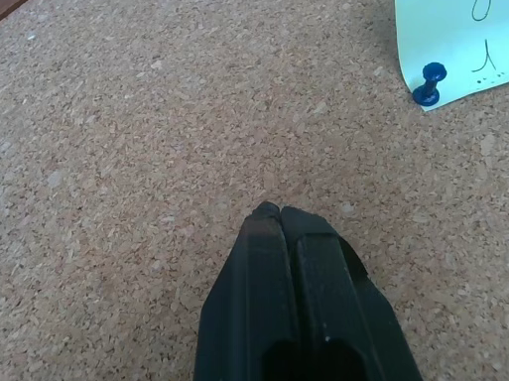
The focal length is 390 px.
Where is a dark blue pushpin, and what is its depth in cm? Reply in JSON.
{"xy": [426, 95], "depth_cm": 12.1}
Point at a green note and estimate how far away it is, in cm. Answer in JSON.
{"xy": [474, 4], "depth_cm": 12.3}
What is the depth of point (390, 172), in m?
0.112
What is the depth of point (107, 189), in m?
0.118
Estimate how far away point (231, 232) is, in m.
0.108
